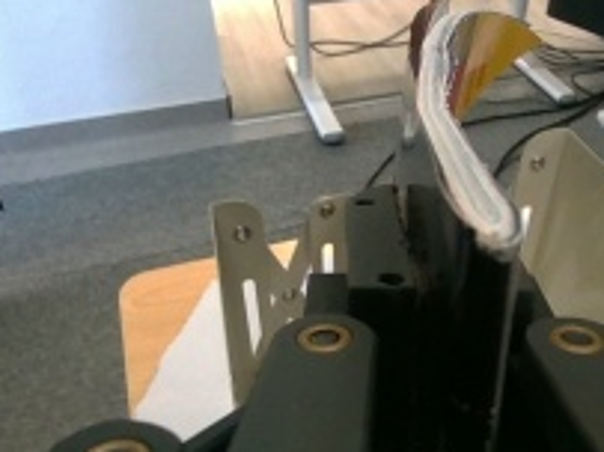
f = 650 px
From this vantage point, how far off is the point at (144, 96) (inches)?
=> roughly 73.2 inches
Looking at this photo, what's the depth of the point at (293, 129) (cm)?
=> roughly 192.9 centimeters
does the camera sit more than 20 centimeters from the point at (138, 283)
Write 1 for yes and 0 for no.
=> 1
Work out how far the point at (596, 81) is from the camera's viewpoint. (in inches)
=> roughly 82.0 inches
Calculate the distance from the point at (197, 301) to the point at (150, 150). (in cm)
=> roughly 139.8 centimeters
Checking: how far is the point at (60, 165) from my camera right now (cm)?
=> roughly 181.9 centimeters
